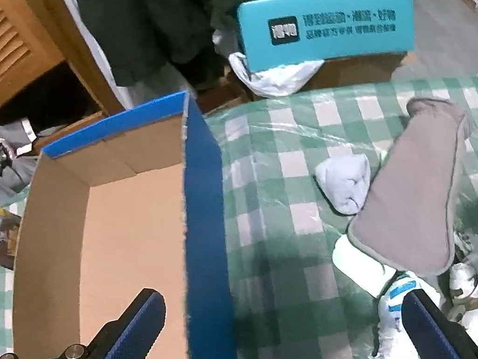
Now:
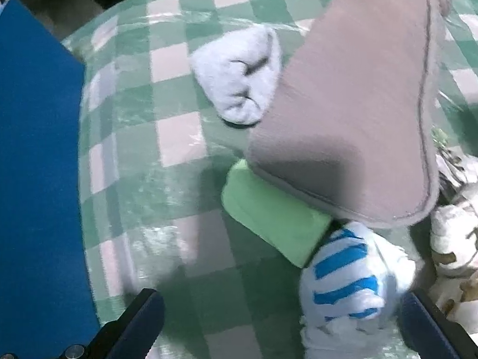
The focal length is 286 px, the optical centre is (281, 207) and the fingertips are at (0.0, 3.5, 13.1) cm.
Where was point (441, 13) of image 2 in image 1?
[465, 137]
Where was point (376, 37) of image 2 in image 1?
[424, 166]
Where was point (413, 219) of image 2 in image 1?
[439, 272]
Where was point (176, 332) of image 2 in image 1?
[299, 335]
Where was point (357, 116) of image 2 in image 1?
[412, 214]
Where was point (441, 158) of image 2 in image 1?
[458, 237]
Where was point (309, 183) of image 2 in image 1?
[384, 250]
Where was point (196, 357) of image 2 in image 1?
[310, 351]
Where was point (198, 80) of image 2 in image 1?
[320, 183]
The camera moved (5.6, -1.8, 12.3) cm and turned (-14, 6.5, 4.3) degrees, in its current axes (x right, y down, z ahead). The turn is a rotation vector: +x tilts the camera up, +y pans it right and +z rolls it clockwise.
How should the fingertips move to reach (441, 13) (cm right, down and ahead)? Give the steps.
Same point in image 1: (465, 137)
Lens distortion: too large to triangulate
Depth ≈ 16.1 cm
Right of the camera ≈ 12.7 cm
Down from the camera ≈ -15.3 cm
Offset = (right, down, depth) - fingertips = (12.7, -15.3, 16.1) - (0.0, 3.5, 13.1) = (12.7, -18.8, 3.0) cm
Between the fingers? no
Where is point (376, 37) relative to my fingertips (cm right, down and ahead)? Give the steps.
Same point in image 1: (424, 166)
Lens distortion: too large to triangulate
Depth ≈ 13.6 cm
Right of the camera ≈ 5.4 cm
Down from the camera ≈ -9.7 cm
Offset = (right, down, depth) - fingertips = (5.4, -9.7, 13.6) - (0.0, 3.5, 13.1) = (5.4, -13.2, 0.5) cm
Between the fingers? no
